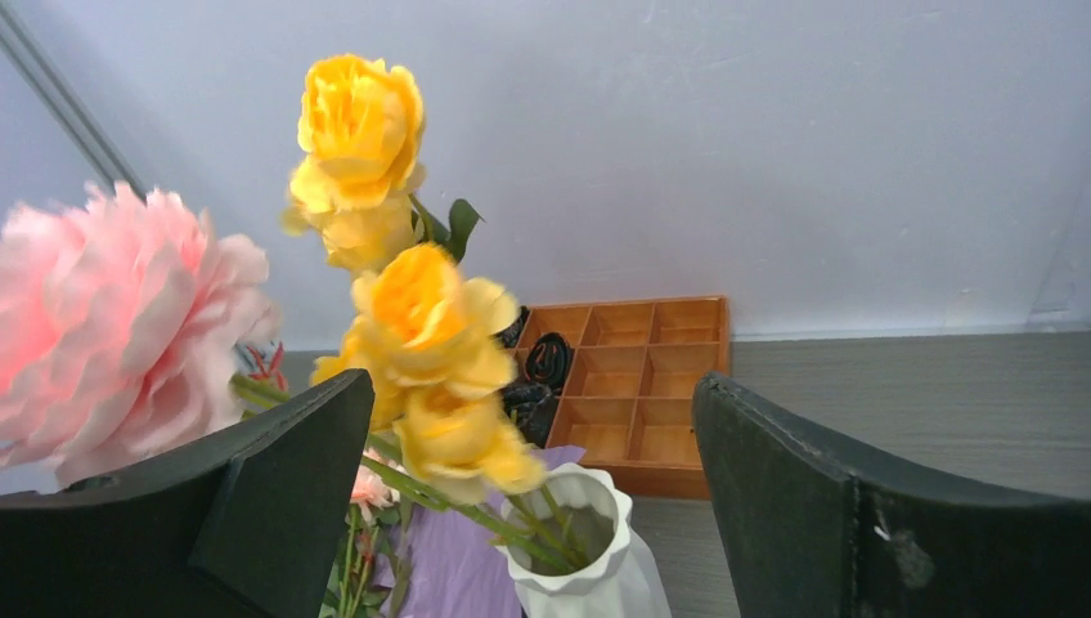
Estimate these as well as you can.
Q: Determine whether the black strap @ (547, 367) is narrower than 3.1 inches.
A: yes
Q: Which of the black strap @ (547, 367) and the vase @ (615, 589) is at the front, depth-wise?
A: vase
